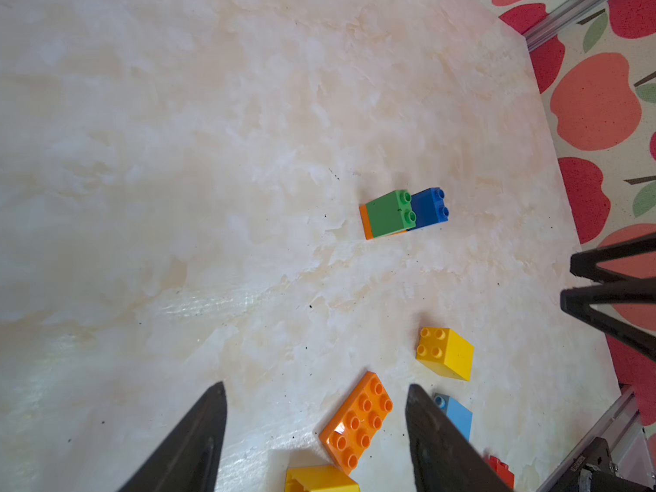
Prompt: If you swept your eyes up from the bottom edge of the picture, which of the green lego brick at x=392, y=217 or the orange brick at x=349, y=431 would you come to first?
Response: the orange brick

Prompt: Cropping in from just one edge, from which edge, top or bottom, would the orange brick at x=349, y=431 survive longer than the yellow brick at x=445, y=351?
Response: top

Prompt: After turning this image 90 degrees to the right, is the yellow brick at x=445, y=351 in the bottom or top half?
Response: bottom

